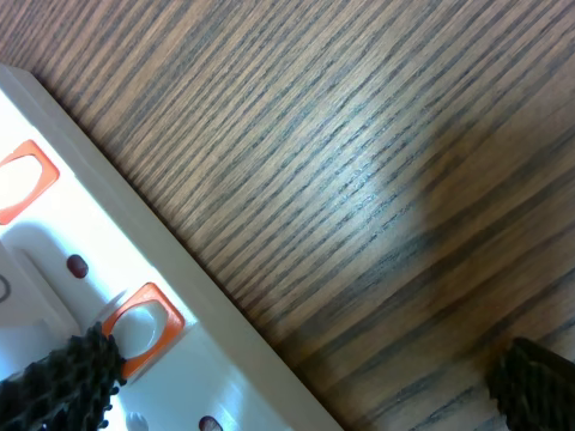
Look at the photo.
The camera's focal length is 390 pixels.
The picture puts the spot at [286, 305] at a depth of eleven centimetres.
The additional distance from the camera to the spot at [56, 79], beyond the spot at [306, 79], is three centimetres.
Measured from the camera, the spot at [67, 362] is eight centimetres away.
